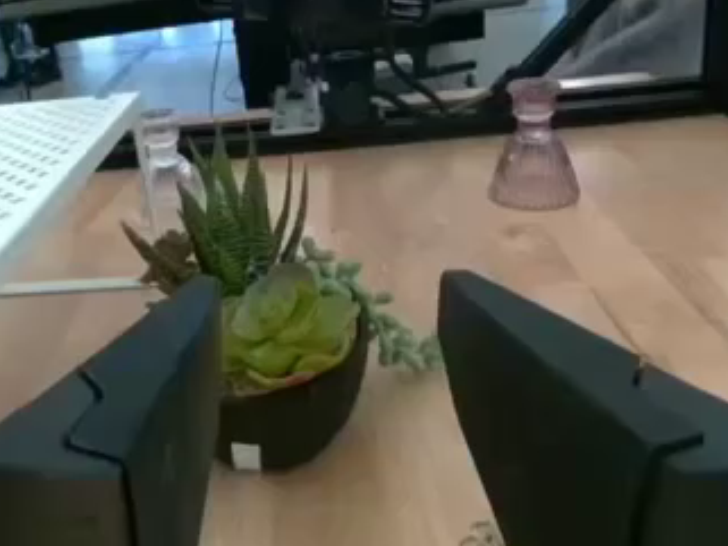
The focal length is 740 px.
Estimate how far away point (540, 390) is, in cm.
7.4
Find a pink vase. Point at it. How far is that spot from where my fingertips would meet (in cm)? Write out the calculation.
Where the fingertips would meet: at (323, 298), depth ~ 11.0 cm
Pink vase: at (534, 184), depth ~ 56.3 cm
Ahead = object depth - fingertip depth = 56.3 - 11.0 = 45.3 cm
Right of the fingertips ~ 20.4 cm
Down from the fingertips ~ -0.8 cm
Total distance = sqrt(ahead**2 + right**2 + down**2) = sqrt(45.3**2 + 20.4**2 + (-0.8)**2) = 49.7 cm
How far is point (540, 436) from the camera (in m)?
0.074
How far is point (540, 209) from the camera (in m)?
0.560
